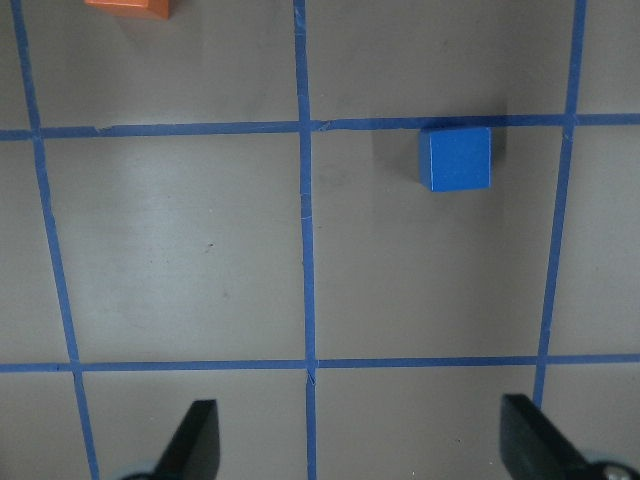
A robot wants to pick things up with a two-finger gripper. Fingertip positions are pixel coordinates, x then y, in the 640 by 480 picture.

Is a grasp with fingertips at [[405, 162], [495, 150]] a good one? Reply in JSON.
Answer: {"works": true}

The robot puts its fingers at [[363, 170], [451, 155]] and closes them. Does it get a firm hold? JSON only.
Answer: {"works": false, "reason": "finger_hits_object"}

